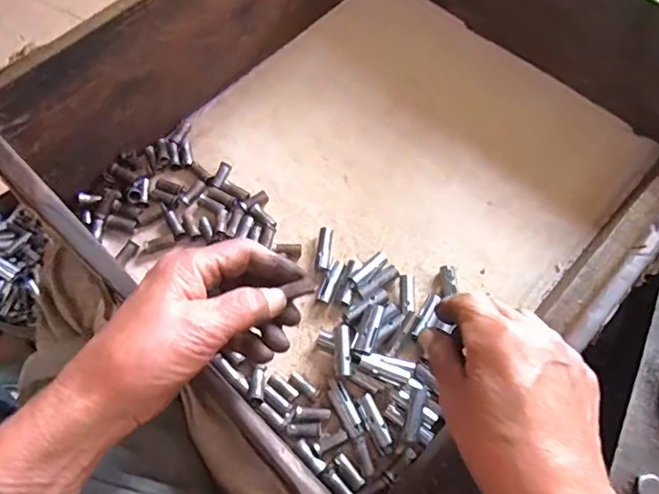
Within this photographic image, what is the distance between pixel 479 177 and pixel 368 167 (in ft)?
0.328

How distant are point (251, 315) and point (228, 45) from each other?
29.7 centimetres

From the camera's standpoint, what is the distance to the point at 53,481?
244 millimetres

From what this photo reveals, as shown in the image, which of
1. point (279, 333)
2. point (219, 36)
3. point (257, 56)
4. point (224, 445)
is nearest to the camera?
point (279, 333)

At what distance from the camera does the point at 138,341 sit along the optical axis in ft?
0.809

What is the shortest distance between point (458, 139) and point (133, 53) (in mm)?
291

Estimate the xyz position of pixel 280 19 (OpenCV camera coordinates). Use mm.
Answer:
(-48, -223, 495)

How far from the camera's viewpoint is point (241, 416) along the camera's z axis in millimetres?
313

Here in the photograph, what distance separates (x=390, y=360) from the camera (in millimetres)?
376

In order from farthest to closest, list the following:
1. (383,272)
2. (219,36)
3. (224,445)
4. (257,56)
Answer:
(257,56)
(219,36)
(383,272)
(224,445)

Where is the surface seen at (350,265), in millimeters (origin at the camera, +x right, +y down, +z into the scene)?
(17, 15, 411)

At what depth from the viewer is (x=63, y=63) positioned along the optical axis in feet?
1.142

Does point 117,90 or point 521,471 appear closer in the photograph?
point 521,471

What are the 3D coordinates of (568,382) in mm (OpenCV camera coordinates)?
(117, 66, 248)

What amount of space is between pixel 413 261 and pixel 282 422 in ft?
0.536

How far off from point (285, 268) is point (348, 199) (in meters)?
0.158

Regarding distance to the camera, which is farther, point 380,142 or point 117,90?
point 380,142

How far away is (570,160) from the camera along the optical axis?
1.528 feet

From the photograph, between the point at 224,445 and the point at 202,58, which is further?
the point at 202,58

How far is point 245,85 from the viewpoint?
498 mm

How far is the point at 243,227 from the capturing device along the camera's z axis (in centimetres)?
42.9

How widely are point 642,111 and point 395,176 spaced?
0.225 m

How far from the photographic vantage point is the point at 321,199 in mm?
447
